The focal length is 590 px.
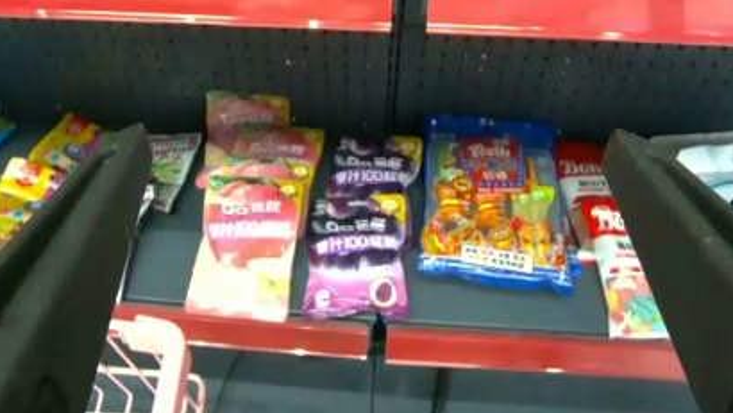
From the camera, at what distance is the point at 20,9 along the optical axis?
376mm

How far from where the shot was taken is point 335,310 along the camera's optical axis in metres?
0.617

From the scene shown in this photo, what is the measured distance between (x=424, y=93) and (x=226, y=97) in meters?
0.263

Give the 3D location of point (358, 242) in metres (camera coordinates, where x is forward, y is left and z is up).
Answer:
(0.668, 0.010, -0.039)

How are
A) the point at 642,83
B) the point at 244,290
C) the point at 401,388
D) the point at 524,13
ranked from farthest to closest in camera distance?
the point at 401,388 → the point at 642,83 → the point at 244,290 → the point at 524,13

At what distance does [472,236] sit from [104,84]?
0.529 m

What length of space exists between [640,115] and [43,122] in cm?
82.4

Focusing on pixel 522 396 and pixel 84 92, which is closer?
pixel 84 92

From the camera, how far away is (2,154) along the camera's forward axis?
791 millimetres

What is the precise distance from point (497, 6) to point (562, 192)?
41.7 centimetres

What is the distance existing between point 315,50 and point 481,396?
2.067ft

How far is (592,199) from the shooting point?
699 mm

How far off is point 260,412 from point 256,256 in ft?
1.424

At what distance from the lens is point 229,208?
672mm

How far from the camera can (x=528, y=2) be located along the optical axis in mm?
347

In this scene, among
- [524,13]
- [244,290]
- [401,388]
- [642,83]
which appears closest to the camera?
[524,13]

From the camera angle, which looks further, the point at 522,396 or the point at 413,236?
the point at 522,396

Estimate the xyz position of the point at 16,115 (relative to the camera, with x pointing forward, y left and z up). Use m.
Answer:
(0.829, 0.508, 0.132)

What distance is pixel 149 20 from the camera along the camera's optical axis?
0.367m

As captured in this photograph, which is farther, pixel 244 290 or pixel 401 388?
pixel 401 388

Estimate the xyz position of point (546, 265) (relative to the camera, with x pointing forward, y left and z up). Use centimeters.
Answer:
(64.5, -18.9, -6.2)

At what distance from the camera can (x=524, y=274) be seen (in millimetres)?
638

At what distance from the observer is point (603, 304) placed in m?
0.650
